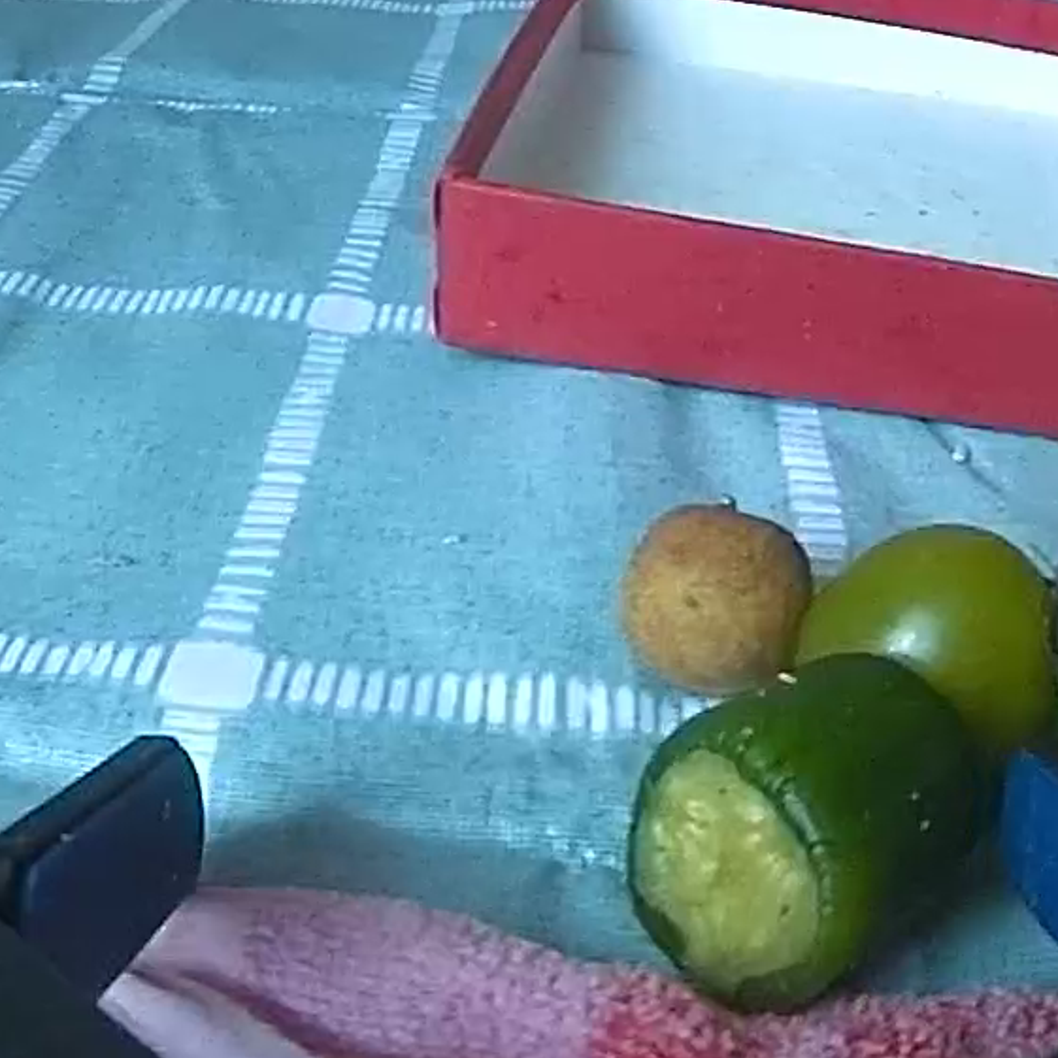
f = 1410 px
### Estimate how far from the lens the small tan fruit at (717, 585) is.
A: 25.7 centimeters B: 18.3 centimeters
B

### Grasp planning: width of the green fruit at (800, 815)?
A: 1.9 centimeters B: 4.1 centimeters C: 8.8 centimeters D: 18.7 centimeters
B

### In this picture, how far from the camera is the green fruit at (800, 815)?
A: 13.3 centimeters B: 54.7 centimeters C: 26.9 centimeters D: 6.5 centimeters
A

